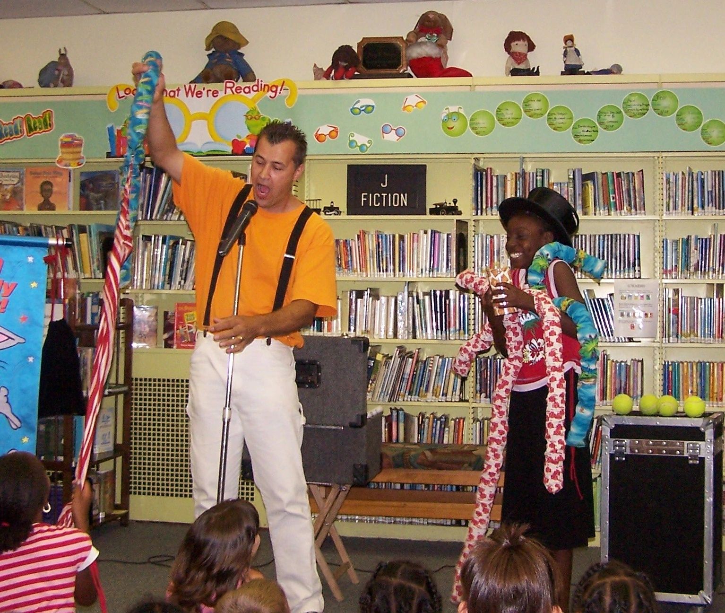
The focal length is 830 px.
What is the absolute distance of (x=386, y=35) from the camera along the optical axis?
5.14 m

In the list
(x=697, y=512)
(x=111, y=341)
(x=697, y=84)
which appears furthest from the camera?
(x=697, y=84)

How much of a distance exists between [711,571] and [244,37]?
392 centimetres

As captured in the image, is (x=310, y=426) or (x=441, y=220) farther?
(x=441, y=220)

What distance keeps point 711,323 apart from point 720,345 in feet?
0.44

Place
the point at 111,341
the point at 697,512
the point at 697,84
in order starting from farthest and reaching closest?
the point at 697,84, the point at 697,512, the point at 111,341

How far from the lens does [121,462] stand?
488 centimetres

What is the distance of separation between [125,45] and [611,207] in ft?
10.7

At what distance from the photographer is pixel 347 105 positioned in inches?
181

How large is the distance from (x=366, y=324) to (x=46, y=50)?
9.46ft

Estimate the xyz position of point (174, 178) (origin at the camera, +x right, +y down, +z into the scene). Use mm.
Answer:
(-620, -422, 2736)

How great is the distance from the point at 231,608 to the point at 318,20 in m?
4.48

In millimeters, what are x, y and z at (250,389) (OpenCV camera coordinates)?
(-351, 260, 2594)

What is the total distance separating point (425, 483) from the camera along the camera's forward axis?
4.12 metres

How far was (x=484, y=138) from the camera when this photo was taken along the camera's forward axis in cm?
450

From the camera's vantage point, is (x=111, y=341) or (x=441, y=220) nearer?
(x=111, y=341)

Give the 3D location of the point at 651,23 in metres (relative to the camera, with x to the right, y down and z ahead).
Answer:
(1.71, -1.67, 4.91)

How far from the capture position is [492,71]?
5.02 metres

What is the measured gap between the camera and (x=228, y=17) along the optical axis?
532cm

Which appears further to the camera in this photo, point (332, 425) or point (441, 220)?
point (441, 220)

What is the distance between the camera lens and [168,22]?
5391 mm

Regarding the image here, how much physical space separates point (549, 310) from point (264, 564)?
203cm

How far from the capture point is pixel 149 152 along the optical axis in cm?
263
